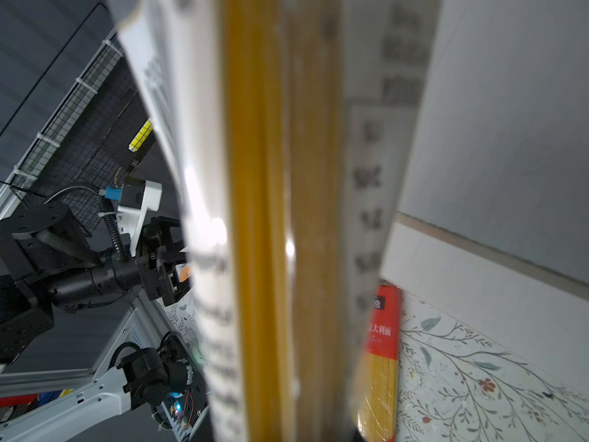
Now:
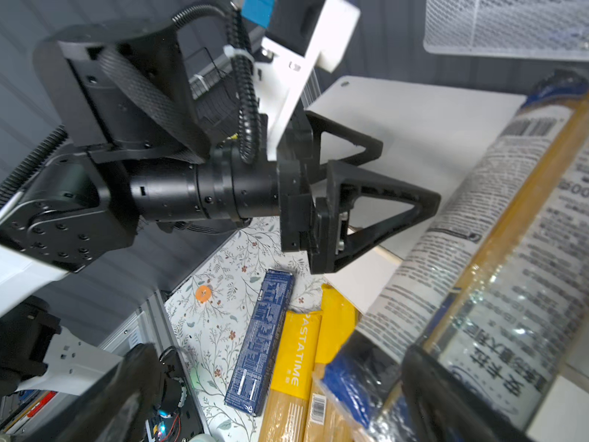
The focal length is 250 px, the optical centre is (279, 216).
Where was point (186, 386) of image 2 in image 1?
[191, 364]
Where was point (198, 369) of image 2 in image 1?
[199, 346]
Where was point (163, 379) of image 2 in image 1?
[164, 368]
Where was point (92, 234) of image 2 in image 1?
moved
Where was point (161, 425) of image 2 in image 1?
[176, 404]
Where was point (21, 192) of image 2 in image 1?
moved
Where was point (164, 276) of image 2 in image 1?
hidden
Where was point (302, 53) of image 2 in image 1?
moved
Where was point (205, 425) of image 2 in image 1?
[216, 393]
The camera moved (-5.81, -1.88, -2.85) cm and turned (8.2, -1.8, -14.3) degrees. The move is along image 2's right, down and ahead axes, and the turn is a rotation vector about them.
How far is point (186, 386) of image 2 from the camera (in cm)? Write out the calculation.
In image 1: (191, 364)
Lens distortion: small, but non-square pixels can throw off triangulation
Estimated depth ≈ 56.6 cm
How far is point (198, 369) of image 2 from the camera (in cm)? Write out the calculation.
In image 1: (199, 346)
Lens distortion: small, but non-square pixels can throw off triangulation
Estimated depth ≈ 58.2 cm
